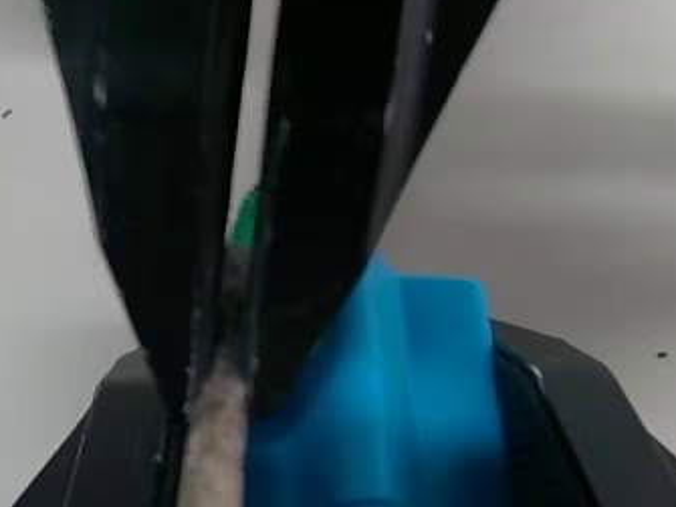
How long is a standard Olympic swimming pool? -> 50 metres
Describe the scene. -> Dark gripper parts reach into a close-up, slightly blurry view over a pale grey surface. A bright blue object sits low in the frame, with a bit of green and a strip of beige showing near the gripper. A few small dark specks are scattered on the surface.
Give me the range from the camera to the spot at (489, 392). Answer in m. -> I'd estimate 0.080 meters.
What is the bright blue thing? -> A smooth, block-like plastic object
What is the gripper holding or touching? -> The gripper seems to be at or against a smooth blue object, though it's hard to tell whether it is gripping it.
